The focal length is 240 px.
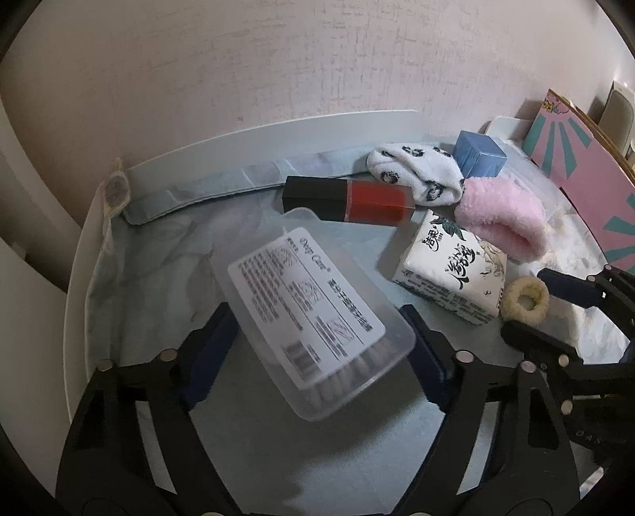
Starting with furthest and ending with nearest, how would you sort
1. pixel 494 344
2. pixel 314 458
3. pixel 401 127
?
pixel 401 127 > pixel 494 344 > pixel 314 458

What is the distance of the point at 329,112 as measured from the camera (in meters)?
0.167

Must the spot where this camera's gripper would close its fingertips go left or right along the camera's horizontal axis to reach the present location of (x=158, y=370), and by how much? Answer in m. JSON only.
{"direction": "left", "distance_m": 0.054}

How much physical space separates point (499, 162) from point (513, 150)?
0.114 m

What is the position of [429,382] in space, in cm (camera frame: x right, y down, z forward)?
(4.2, 5.0, 7.5)

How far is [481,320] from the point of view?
0.453ft

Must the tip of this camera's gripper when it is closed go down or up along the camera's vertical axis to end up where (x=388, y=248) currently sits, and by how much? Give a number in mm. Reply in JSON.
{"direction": "up", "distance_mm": 36}

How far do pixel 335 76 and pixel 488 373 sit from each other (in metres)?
0.190

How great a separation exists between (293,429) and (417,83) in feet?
0.892

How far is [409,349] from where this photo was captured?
0.286ft

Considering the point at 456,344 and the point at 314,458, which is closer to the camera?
the point at 314,458

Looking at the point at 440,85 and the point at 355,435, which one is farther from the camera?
the point at 440,85

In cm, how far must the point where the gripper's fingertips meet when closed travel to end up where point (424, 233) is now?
9.0

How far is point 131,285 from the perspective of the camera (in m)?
0.144

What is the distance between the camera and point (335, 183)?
0.568 ft

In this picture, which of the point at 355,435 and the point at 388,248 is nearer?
the point at 355,435

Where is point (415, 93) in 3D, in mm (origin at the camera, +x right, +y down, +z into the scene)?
(85, -135, 168)

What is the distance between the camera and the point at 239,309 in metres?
0.099

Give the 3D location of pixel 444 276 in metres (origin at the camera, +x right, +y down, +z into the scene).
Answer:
(0.080, 0.017, 0.140)

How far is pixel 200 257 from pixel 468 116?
0.292 meters

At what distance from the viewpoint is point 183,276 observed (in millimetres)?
168

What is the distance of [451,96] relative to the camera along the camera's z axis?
0.174 meters

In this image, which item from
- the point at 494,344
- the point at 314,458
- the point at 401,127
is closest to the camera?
the point at 314,458

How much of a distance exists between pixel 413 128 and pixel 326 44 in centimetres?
11.7

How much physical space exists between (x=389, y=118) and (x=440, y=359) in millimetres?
189

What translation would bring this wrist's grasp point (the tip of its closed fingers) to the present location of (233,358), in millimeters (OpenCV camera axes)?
(-55, 36, 13)

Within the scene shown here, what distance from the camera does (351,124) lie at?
0.179m
